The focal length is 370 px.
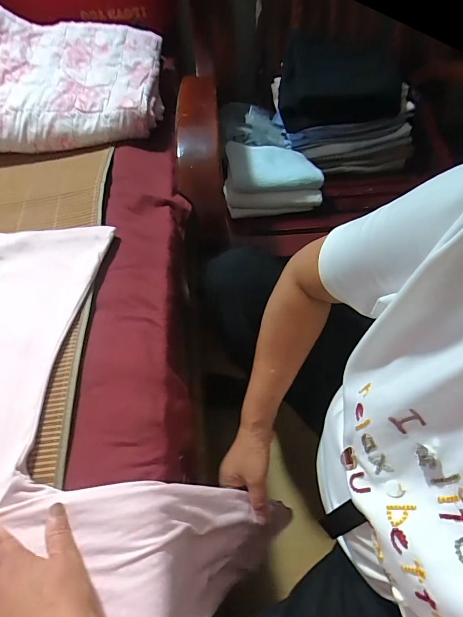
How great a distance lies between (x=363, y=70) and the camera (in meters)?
0.838

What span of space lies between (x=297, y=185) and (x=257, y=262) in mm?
264

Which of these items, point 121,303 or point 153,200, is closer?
point 121,303

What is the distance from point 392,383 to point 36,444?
392 millimetres

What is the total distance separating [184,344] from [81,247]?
238 millimetres

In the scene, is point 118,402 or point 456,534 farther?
point 118,402

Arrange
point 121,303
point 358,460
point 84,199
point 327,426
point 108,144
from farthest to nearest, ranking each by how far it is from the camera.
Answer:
1. point 108,144
2. point 84,199
3. point 121,303
4. point 327,426
5. point 358,460

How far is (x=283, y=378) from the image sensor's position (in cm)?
48.7

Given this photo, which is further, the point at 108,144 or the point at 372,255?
the point at 108,144

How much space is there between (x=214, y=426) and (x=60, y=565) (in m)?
0.603

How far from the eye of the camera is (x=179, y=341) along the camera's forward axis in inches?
26.04

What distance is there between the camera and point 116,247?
1.994 ft

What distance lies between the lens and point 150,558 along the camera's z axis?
0.373 m

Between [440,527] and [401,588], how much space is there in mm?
66

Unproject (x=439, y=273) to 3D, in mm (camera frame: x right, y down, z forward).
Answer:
(143, -24, 252)

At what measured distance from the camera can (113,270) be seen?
1.938 ft

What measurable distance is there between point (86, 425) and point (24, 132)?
0.623m

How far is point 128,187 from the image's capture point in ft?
2.241

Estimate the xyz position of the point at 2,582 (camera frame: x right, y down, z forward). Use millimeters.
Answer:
(-201, 240, 321)

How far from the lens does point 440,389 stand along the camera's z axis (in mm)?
255

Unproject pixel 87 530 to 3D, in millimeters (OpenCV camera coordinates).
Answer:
(-146, 225, 373)

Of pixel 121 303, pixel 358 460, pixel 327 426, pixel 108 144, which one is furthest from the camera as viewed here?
pixel 108 144

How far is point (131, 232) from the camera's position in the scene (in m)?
0.620
